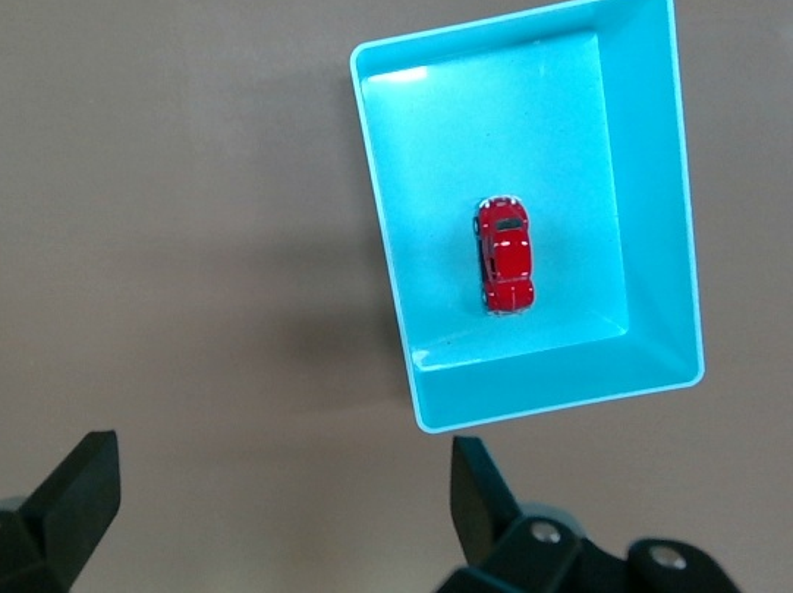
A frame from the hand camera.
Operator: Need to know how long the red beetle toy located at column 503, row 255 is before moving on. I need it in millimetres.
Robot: 110 mm.
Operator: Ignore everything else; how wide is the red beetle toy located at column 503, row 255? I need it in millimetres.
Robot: 48 mm.
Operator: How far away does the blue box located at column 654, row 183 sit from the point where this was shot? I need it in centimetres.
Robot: 47.2 cm.
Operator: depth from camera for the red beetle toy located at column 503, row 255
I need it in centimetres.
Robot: 51.2 cm.
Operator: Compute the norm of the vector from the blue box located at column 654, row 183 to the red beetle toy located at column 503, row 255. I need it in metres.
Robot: 0.136 m.
